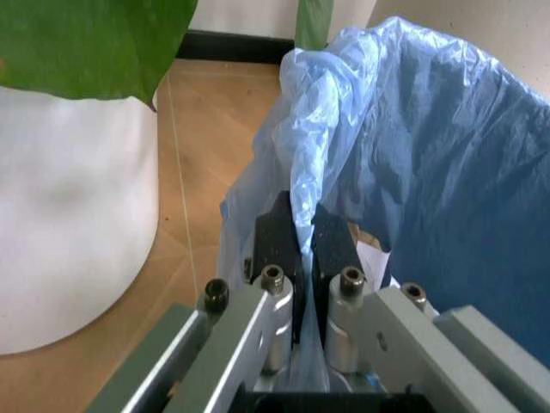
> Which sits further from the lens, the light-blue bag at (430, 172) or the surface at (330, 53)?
The light-blue bag at (430, 172), I'd say.
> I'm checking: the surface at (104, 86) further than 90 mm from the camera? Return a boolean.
true
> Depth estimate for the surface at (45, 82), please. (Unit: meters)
Estimated at 0.112 m.
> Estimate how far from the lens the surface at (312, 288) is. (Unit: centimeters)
Its depth is about 10.4 cm.
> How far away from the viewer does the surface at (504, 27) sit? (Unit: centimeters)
The surface at (504, 27) sits about 36.8 cm away.
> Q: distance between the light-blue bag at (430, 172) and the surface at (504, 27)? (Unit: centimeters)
Best guess: 28.7 cm.
